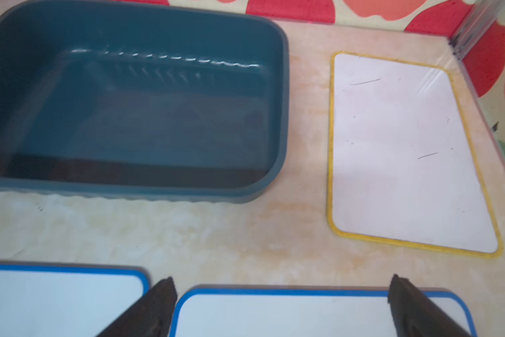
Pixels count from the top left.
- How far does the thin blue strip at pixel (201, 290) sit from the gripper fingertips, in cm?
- 17.2 cm.
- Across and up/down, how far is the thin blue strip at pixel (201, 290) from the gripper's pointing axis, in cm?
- 8.0 cm to the left, 12.2 cm down.
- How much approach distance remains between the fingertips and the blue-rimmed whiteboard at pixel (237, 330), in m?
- 0.068 m.
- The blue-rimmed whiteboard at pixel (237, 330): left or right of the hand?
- Left.
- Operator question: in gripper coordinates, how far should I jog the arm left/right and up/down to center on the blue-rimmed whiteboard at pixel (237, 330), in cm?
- 4.1 cm to the left, 14.3 cm down.
